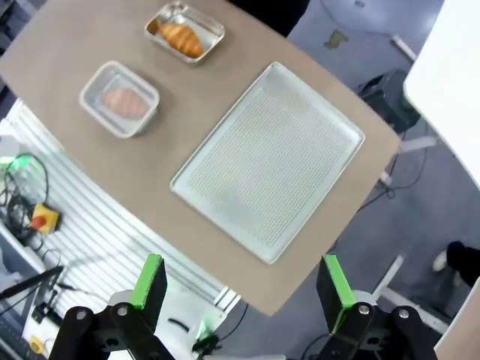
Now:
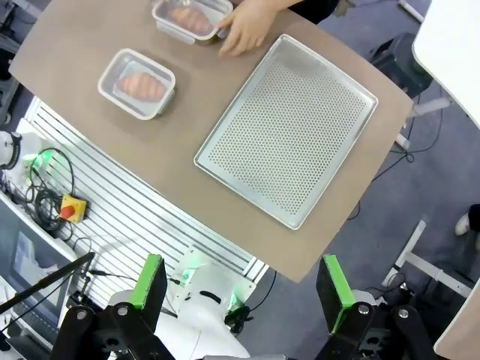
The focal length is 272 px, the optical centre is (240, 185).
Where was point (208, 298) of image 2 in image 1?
[177, 326]
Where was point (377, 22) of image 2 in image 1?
[369, 56]
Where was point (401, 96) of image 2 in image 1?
[387, 132]
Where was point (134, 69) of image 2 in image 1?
[118, 83]
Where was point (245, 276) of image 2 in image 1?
[216, 305]
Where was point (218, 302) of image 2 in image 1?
[186, 330]
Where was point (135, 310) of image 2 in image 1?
on the gripper
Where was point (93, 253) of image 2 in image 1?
[61, 267]
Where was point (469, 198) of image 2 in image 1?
[447, 235]
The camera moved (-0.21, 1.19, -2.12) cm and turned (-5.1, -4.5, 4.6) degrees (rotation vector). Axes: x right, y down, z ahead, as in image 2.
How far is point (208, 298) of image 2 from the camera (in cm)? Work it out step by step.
In image 1: (177, 326)
Lens distortion: too large to triangulate
Depth by eye ≈ 61.9 cm
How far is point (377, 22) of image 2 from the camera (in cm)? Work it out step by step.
In image 1: (369, 56)
Lens distortion: too large to triangulate
Depth by eye ≈ 145.2 cm
